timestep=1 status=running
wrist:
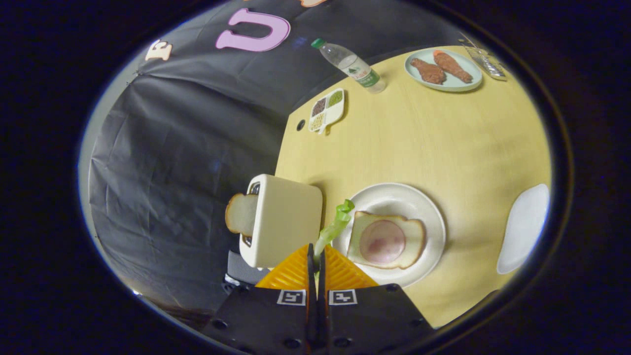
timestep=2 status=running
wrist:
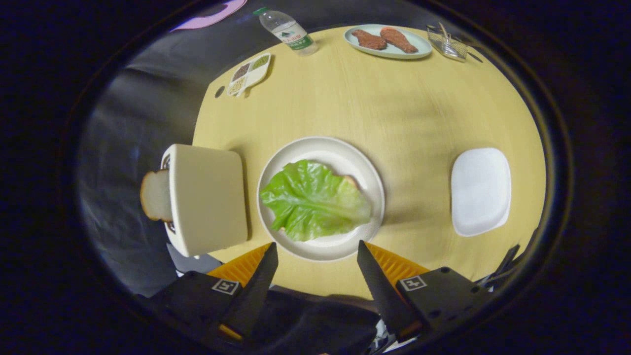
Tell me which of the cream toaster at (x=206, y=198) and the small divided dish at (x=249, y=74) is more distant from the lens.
The small divided dish.
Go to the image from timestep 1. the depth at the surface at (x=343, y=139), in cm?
Approx. 39.6 cm.
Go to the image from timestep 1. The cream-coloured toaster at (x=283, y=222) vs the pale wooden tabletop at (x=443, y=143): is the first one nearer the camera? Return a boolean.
False
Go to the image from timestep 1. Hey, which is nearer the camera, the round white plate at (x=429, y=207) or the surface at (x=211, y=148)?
The round white plate at (x=429, y=207).
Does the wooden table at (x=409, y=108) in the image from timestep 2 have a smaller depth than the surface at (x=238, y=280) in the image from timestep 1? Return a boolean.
True
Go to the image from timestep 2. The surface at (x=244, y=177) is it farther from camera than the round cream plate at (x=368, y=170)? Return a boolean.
True
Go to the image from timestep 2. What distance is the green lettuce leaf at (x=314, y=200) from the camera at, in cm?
Approx. 23.9 cm.
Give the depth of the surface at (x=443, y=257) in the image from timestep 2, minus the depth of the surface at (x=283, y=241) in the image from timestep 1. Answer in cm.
-11.6 cm.
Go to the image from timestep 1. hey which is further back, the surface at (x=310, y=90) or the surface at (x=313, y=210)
The surface at (x=310, y=90).
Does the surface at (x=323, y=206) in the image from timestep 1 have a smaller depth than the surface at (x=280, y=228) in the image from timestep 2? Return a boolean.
False
